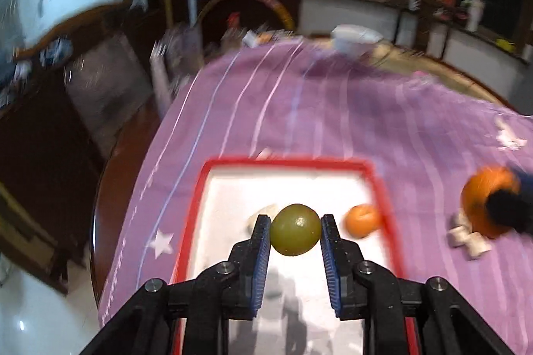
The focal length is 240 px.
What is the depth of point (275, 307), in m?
0.187
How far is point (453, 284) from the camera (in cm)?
19.8
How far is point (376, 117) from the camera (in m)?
0.398
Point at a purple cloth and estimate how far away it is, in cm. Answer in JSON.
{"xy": [289, 97], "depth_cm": 38.0}
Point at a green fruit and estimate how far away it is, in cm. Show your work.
Location: (296, 227)
Edge pixels: (270, 229), (321, 229)
Size in the image = 321 - 270 = 51 px
True size: about 2.4 cm
Depth = focal length * true size / size in the image = 240 * 2.4 / 51 = 11.3 cm
